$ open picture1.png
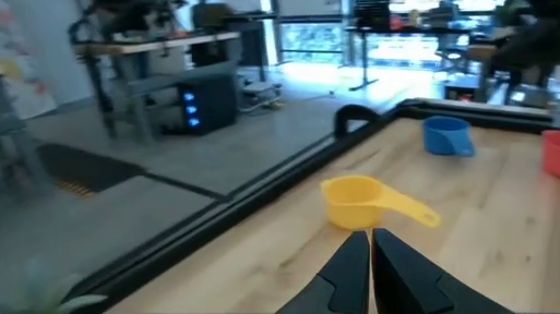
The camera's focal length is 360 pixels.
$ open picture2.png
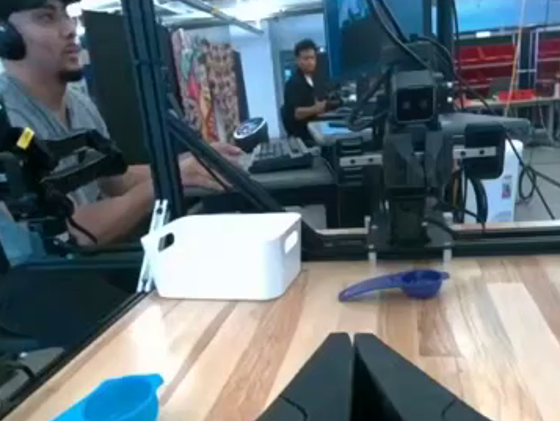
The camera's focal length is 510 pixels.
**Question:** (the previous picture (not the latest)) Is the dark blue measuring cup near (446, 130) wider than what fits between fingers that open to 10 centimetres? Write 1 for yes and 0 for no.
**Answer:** 0

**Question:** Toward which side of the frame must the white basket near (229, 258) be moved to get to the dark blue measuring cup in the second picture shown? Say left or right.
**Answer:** right

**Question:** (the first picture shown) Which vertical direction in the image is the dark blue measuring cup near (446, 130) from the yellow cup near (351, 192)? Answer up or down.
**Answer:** up

